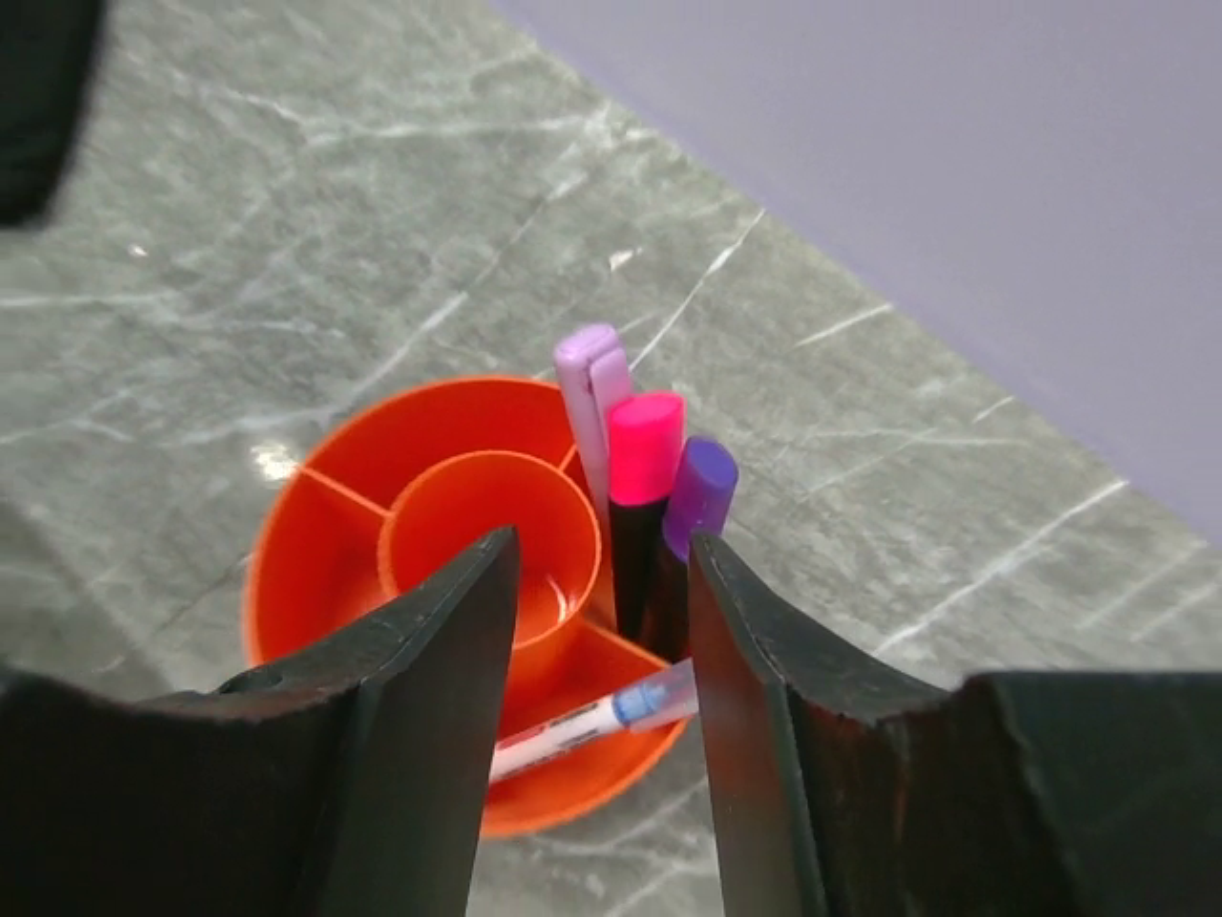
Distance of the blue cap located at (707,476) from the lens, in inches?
Approximately 8.9in.
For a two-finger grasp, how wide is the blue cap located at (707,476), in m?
Probably around 0.019m.
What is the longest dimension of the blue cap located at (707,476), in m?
Roughly 0.039m at its longest.
